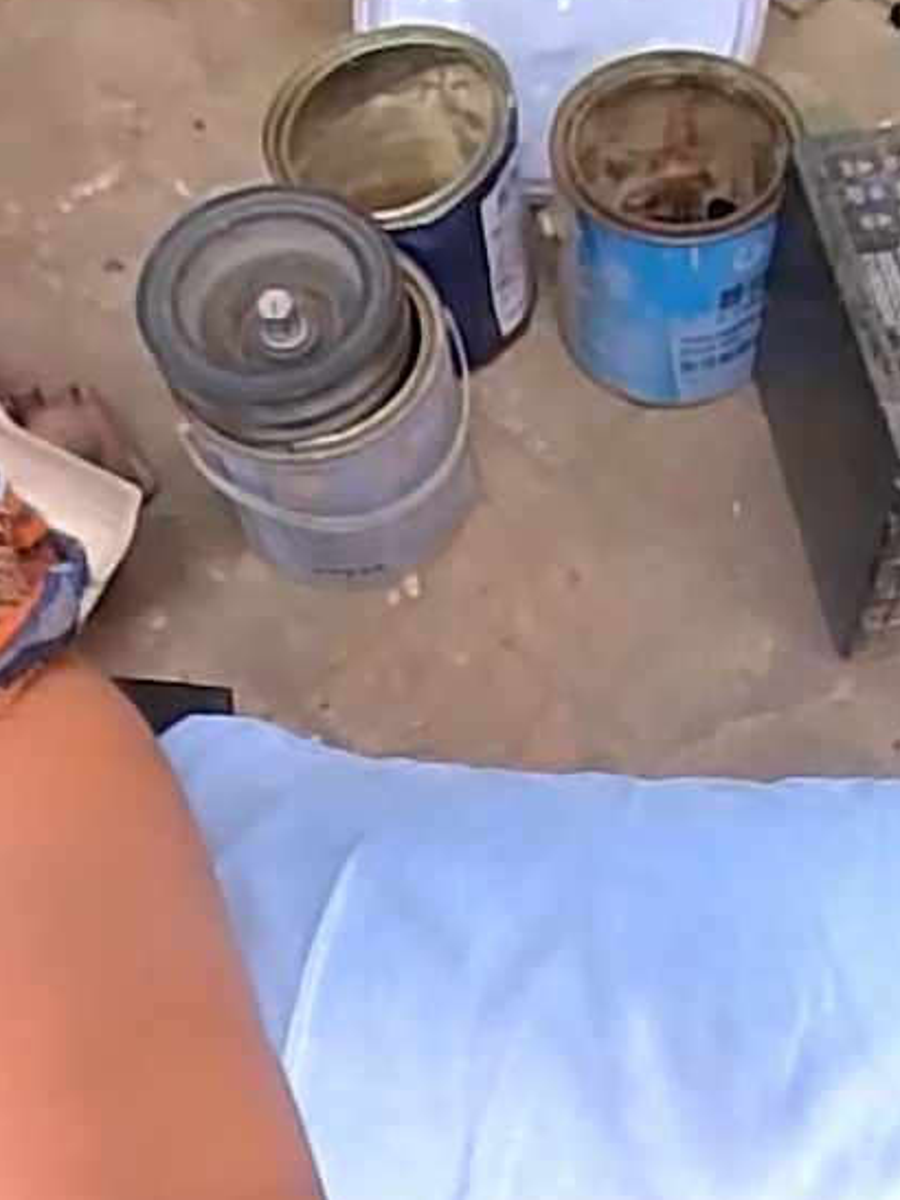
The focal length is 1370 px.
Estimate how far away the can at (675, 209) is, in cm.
90.3
